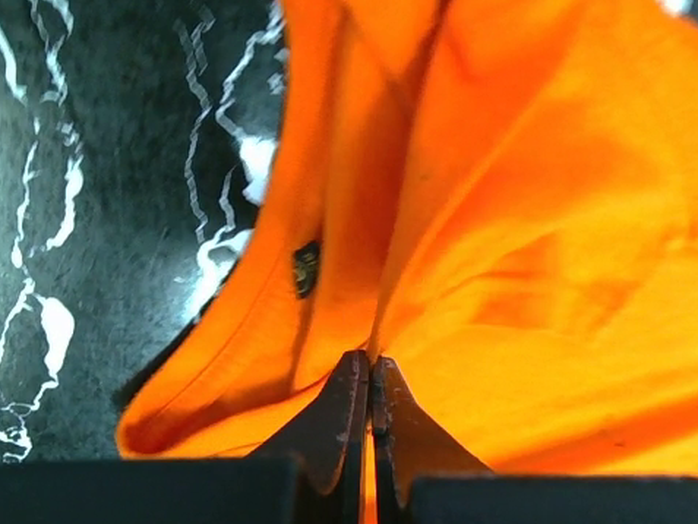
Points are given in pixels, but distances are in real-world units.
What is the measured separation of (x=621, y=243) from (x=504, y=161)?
73 mm

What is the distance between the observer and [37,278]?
0.556ft

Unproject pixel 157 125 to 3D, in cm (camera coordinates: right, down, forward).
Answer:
(-5.3, -3.8, 16.5)

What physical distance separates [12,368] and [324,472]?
0.474ft

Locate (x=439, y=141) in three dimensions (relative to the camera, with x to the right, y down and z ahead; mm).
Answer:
(31, -41, 194)

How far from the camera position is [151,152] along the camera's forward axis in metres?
0.167

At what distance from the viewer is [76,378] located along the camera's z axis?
0.184 m

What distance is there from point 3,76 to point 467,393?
20.2 cm

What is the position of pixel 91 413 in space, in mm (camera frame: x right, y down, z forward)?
(-85, 50, 190)

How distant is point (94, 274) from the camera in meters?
0.174

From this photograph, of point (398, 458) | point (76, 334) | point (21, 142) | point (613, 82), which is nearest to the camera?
point (398, 458)

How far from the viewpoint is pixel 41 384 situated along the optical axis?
7.14 inches

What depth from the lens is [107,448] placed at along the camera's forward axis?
0.645 feet

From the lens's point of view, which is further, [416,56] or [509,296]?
[509,296]

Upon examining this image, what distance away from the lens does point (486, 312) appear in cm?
23.1

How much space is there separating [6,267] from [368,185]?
4.37 inches

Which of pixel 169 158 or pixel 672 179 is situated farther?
pixel 672 179

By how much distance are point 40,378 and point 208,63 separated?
10.9 centimetres

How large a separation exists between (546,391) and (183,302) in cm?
17.6

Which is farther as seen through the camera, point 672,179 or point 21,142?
point 672,179

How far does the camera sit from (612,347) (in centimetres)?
26.4

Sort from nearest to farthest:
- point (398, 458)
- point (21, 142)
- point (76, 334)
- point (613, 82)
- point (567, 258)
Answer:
point (398, 458) < point (21, 142) < point (76, 334) < point (613, 82) < point (567, 258)

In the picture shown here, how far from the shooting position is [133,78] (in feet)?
0.520
